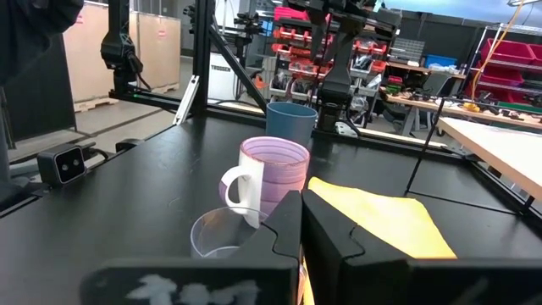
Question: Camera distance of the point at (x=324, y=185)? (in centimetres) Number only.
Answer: 47.0

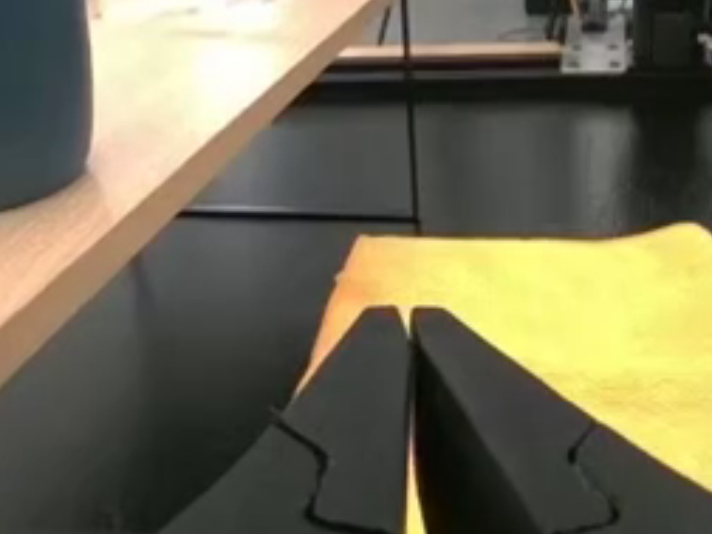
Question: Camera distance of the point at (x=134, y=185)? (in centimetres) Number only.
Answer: 25.0

